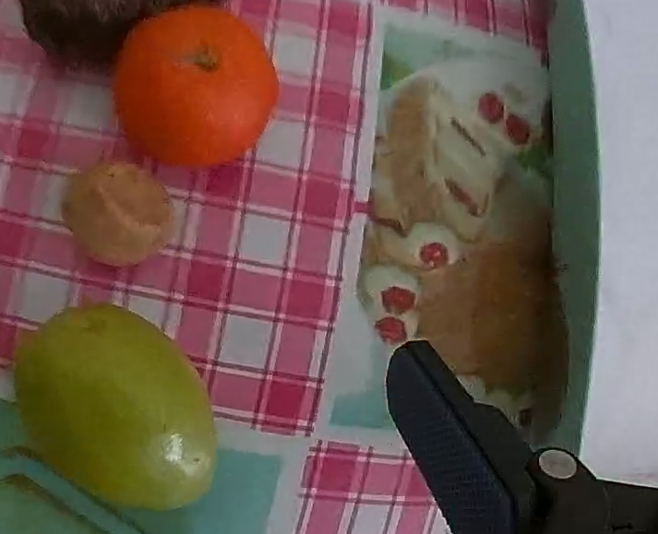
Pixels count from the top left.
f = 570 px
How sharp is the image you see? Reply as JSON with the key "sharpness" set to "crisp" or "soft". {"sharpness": "soft"}
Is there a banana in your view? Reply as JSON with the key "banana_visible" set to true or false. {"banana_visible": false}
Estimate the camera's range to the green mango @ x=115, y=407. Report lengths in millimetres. The green mango @ x=115, y=407 sits about 104 mm away.
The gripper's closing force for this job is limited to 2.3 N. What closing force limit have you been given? The closing force limit is 2.3 N.
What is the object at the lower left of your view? It is a smooth, oval green fruit that looks like a mango.
